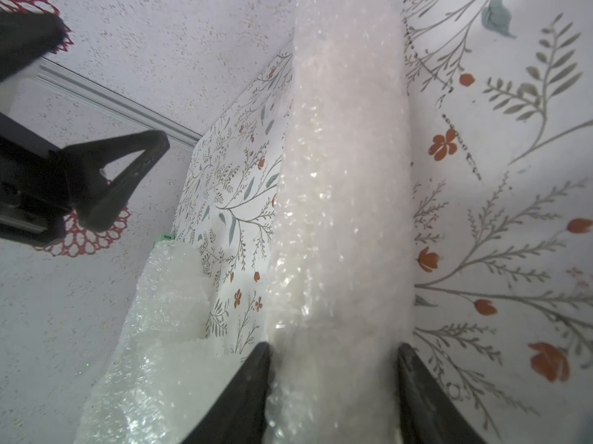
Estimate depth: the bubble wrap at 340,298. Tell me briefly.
Depth: 0.09 m.
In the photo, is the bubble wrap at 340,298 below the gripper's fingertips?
No.
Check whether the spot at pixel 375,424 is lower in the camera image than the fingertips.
Yes.
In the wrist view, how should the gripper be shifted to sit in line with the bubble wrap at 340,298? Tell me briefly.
Shift it 0.00 m right and 0.02 m up.
